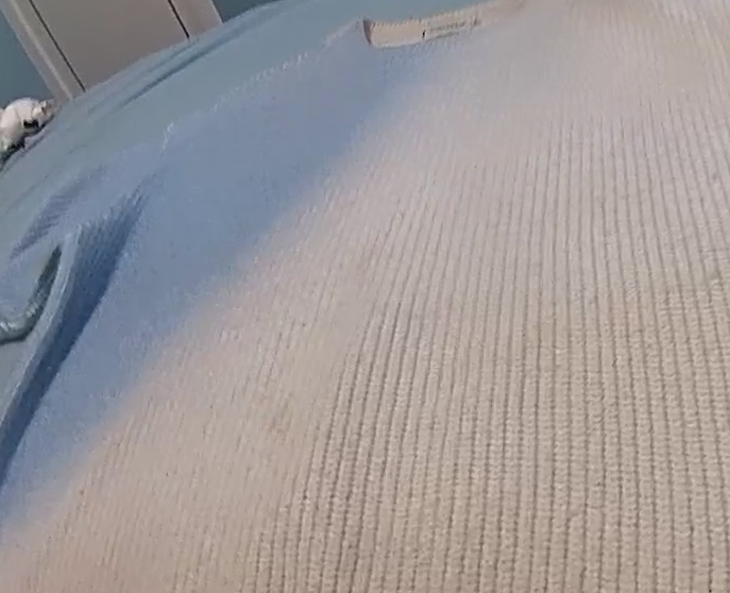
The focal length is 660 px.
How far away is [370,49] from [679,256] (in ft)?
1.316

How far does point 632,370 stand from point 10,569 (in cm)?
35.1

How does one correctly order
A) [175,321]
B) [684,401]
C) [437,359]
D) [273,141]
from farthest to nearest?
[273,141] → [175,321] → [437,359] → [684,401]

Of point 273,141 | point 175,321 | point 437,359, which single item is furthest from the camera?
point 273,141

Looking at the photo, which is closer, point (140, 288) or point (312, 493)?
point (312, 493)

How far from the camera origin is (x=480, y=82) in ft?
1.468

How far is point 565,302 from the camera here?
0.889 feet

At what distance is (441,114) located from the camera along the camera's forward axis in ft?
1.419

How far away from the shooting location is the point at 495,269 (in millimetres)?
302

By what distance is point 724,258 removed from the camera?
251 millimetres

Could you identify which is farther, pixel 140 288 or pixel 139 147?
pixel 139 147

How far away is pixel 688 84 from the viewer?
36.1 centimetres

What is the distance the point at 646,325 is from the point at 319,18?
0.657 meters

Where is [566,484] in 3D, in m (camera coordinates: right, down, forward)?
(0.070, 0.065, 0.213)

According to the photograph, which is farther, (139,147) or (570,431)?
(139,147)

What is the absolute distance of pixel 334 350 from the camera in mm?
309

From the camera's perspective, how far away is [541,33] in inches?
18.87

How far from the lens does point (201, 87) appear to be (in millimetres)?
749

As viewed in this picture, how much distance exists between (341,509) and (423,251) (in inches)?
5.58

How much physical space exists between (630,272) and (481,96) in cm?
21.1

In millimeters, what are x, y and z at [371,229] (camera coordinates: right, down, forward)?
(3, -38, 368)

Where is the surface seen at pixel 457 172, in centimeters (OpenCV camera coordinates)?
(5.0, -7.2, 37.2)

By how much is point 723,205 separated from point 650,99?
0.379 ft
